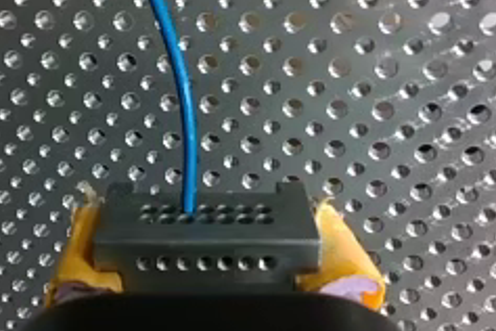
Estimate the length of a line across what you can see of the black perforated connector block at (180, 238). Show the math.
Physical size ≈ 4.1 cm
Edge pixels: (94, 239), (316, 237)
Size in pixels = √((316 - 94)² + (239 - 237)²) = 222 px
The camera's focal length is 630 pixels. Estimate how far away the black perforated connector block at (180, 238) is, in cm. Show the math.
Distance = focal length × physical size / size in pixels = 630 × 4.1 / 222 = 11.6 cm
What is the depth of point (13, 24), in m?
0.312
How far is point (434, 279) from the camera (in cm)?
31.9
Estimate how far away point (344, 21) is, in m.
0.276
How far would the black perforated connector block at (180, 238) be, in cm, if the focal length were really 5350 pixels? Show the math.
Distance = focal length × physical size / size in pixels = 5350 × 4.1 / 222 = 98.8 cm
